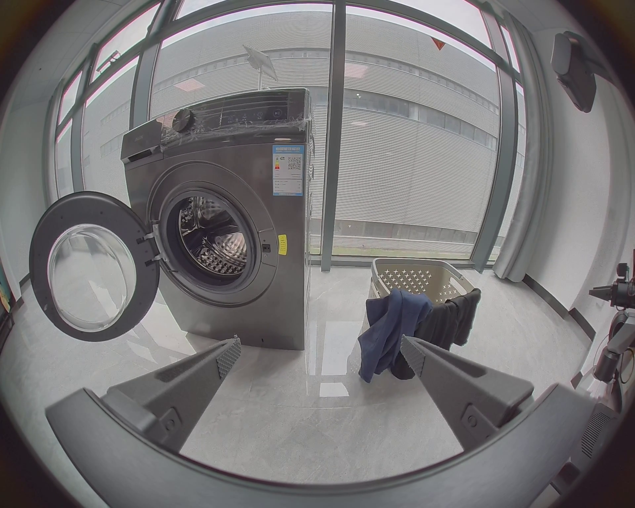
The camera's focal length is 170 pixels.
camera range gap pixel x=436, y=246 over pixel x=263, y=285: 83.5 cm
more distant: pixel x=433, y=190 or pixel x=345, y=136: Pixel x=433, y=190
pixel x=170, y=317 depth value: 71.9 cm
pixel x=436, y=308 camera distance: 44.6 cm
